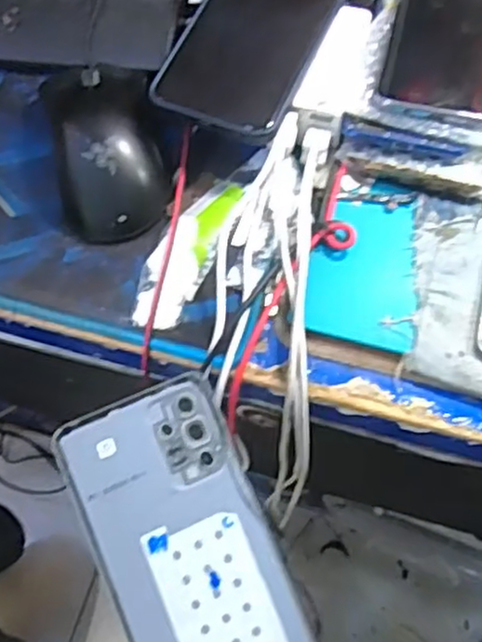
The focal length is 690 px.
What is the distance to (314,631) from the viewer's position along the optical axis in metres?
0.319

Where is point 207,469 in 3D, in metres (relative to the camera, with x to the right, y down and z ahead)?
(-0.015, 0.067, 0.319)

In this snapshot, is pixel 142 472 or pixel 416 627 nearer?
pixel 142 472

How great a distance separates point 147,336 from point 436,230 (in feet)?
0.572

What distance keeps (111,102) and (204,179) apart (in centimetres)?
7.3

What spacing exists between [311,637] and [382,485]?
180 mm

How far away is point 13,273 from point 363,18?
0.268 meters

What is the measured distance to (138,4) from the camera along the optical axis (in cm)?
45.4

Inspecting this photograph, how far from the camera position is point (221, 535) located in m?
0.316

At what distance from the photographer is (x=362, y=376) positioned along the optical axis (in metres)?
0.368

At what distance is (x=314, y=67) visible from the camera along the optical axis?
40.6 cm

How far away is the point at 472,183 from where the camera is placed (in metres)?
0.394

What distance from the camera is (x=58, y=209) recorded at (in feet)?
1.365

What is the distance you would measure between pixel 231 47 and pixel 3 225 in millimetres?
175

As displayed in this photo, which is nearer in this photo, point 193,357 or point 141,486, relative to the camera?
point 141,486

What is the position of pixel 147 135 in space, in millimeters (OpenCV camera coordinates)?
(-57, -113, 412)

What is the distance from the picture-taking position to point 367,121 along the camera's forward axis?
15.46 inches

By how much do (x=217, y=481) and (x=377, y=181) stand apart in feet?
0.659

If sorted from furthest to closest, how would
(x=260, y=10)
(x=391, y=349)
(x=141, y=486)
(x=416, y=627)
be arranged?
(x=416, y=627), (x=260, y=10), (x=391, y=349), (x=141, y=486)

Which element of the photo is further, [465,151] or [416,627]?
[416,627]

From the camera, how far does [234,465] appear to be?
0.322m

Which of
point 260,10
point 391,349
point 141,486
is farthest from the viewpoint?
point 260,10

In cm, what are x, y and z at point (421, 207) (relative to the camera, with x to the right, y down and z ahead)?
(10.5, -6.6, 39.8)
